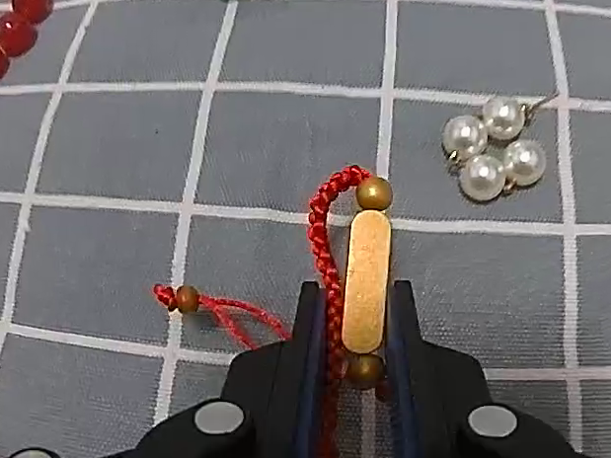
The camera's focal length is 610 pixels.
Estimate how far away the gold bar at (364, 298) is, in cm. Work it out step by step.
True size: about 2.9 cm
Opposite edges: (360, 352), (372, 210)
Size in pixels = sqrt((372 - 360)^2 + (352 - 210)^2) = 143 px
Distance from the camera = focal length * true size / size in pixels = 610 * 2.9 / 143 = 12.4 cm
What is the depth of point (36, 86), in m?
0.17
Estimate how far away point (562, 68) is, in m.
0.17
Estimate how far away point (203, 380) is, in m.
0.13
